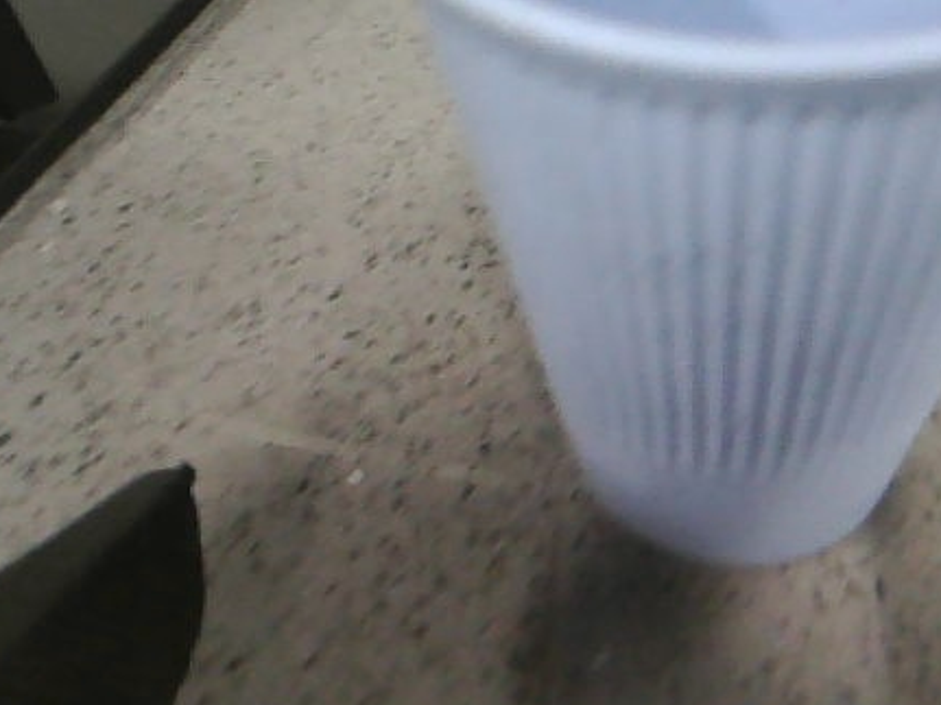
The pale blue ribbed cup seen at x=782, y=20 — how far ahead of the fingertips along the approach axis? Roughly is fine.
7 cm in the pointing direction.
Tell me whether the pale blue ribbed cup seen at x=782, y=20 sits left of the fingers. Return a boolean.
False
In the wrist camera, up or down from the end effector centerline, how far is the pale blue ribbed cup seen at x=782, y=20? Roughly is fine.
Shift 5 cm up to line up.
